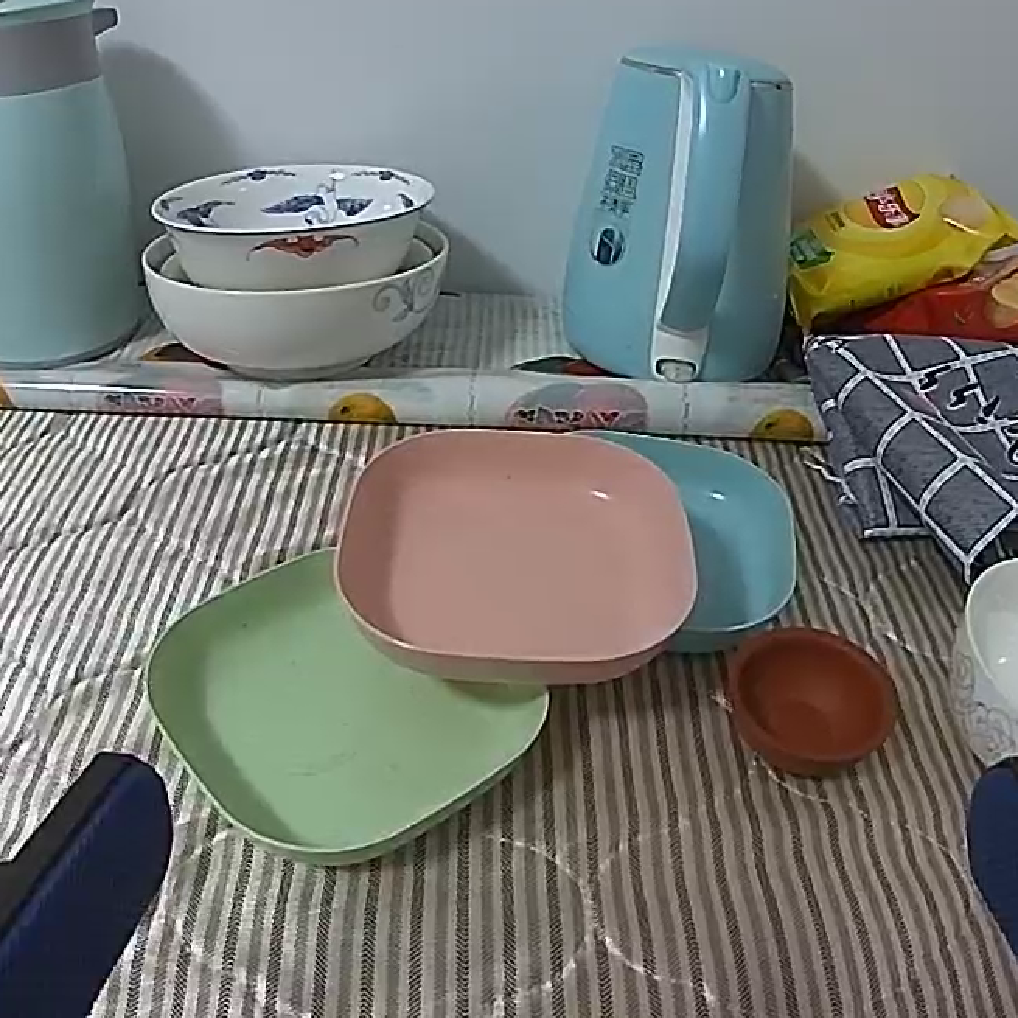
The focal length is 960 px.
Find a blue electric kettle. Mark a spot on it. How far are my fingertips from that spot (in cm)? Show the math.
Where the fingertips would meet: at (570, 739), depth: about 13.1 cm
Blue electric kettle: at (678, 247), depth: about 49.2 cm
Ahead = object depth - fingertip depth = 49.2 - 13.1 = 36.1 cm
Right of the fingertips: about 5.6 cm
Down from the fingertips: about -16.3 cm
Distance = sqrt(ahead^2 + right^2 + down^2) = sqrt(36.1^2 + 5.6^2 + (-16.3)^2) = 40.0 cm
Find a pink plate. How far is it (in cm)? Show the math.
Location: (488, 557)
Edge pixels: (340, 548), (694, 565)
Apparent size = sqrt((694 - 340)^2 + (565 - 548)^2) = 354 px
Actual size: about 14.4 cm
Depth = focal length * actual size / apparent size = 960 * 14.4 / 354 = 39.1 cm
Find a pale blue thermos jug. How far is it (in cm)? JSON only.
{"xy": [47, 247], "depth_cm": 52.5}
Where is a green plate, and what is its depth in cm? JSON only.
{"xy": [333, 753], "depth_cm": 35.8}
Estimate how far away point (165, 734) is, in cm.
32.1
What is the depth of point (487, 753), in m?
0.36
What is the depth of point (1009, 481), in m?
0.47
